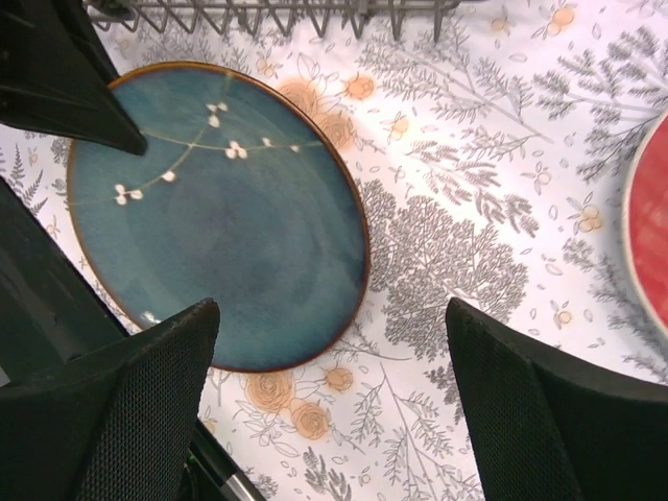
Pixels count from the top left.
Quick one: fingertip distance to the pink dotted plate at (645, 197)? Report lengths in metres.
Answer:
0.215
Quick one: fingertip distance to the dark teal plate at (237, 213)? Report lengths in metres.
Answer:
0.144
